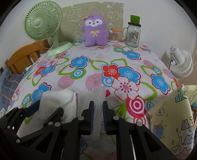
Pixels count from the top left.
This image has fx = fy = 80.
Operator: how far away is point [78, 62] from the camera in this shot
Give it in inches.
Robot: Roughly 10.5 in from the viewpoint.
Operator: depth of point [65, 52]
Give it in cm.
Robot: 34.8 cm or so.
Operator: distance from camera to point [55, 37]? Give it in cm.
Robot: Somewhere near 32.5 cm.
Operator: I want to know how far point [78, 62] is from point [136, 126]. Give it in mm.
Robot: Somewhere around 263 mm.
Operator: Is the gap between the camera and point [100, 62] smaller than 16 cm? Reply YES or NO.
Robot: NO.
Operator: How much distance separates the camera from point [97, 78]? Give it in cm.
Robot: It's roughly 20.6 cm from the lens.
